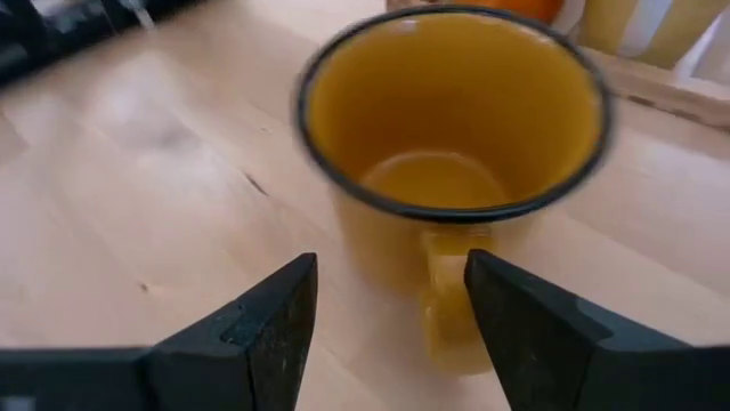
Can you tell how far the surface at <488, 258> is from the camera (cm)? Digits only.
10.0

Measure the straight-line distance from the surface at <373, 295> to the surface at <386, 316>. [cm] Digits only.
1.3

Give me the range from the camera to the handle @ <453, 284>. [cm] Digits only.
11.2

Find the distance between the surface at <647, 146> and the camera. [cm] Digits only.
22.8

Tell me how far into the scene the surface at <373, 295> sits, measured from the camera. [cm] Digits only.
18.8

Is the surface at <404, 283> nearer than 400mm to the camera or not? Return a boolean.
true

